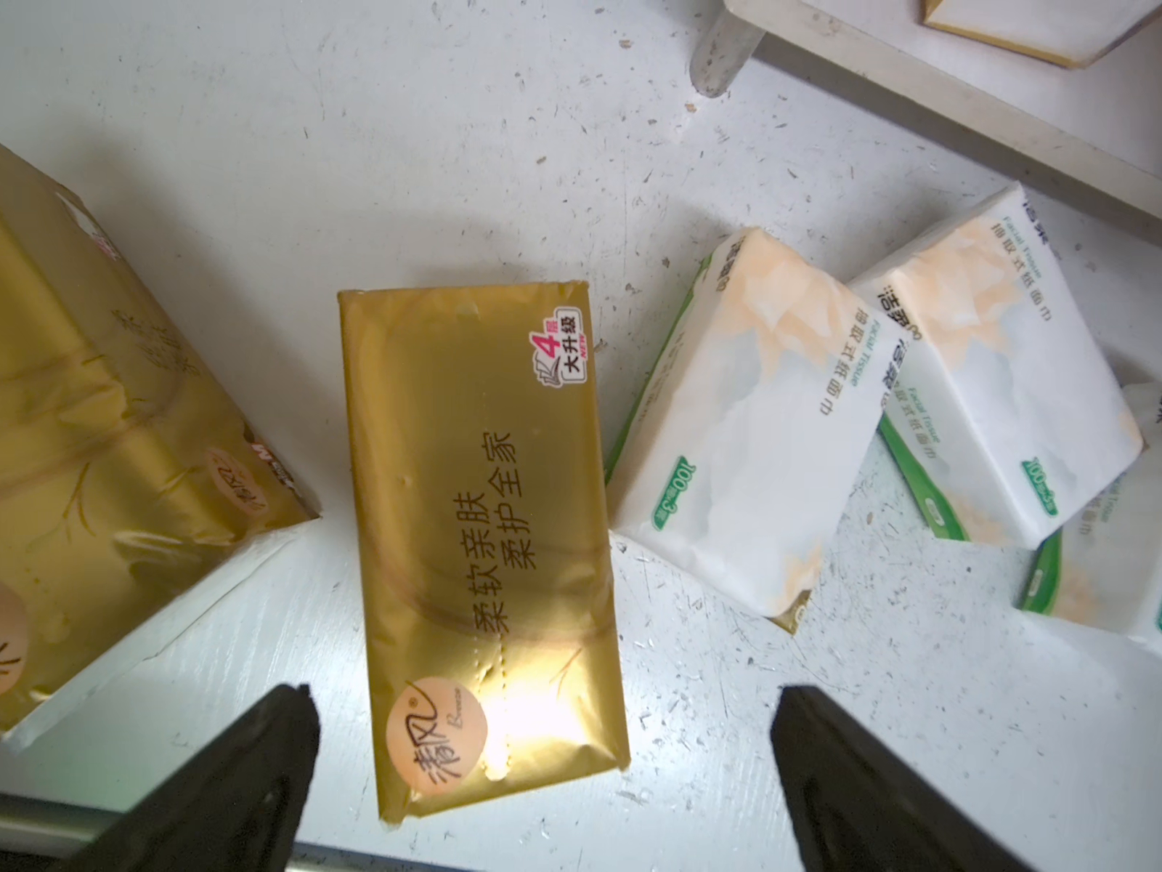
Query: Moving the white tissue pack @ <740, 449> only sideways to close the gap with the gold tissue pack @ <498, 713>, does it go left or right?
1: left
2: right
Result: 1
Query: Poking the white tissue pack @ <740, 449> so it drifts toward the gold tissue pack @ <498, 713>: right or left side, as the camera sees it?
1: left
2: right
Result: 2
